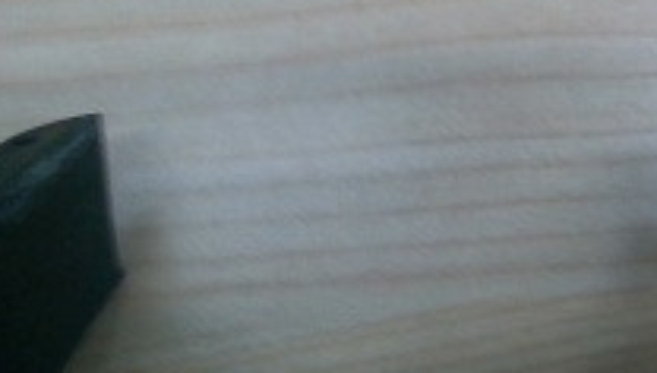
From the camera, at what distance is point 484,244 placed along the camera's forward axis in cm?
10.3

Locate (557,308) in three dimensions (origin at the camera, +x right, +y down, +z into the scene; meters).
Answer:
(0.033, 0.017, 0.099)

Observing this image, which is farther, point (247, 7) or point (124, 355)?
point (247, 7)

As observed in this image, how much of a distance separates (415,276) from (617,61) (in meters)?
0.051

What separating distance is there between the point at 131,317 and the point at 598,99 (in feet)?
0.264

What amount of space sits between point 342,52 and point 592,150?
44 mm

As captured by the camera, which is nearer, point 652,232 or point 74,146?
point 74,146

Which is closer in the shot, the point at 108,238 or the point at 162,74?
the point at 108,238

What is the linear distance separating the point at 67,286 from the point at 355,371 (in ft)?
0.132

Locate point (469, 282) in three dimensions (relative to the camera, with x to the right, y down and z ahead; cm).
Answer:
(2.1, 1.4, 10.1)

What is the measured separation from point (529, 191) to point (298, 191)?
3.6cm

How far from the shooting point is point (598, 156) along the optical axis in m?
0.107

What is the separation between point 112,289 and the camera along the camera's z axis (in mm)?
101

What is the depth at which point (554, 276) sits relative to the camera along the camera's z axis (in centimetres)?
10.1

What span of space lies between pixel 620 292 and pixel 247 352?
5.4cm

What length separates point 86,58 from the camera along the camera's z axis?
0.117 meters

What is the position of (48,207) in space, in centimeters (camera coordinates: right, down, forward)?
(-3.0, 0.2, 7.5)

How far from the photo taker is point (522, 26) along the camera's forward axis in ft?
0.382

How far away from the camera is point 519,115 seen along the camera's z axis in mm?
110

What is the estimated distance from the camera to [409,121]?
0.363ft

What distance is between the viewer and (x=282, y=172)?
0.108 metres
